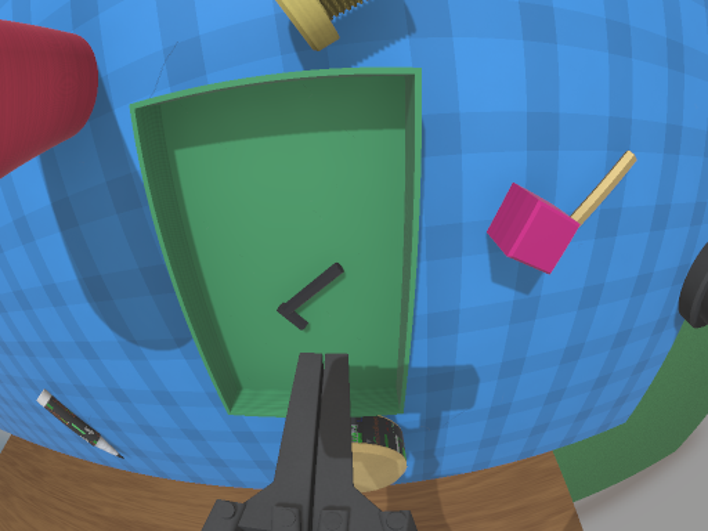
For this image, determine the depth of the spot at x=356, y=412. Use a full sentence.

The camera is separated from the spot at x=356, y=412 by 7.5 in.

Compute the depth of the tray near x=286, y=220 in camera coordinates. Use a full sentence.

From where the picture was taken, the tray near x=286, y=220 is about 5.9 in away.

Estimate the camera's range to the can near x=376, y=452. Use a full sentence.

The camera's distance to the can near x=376, y=452 comes out to 7.8 in.

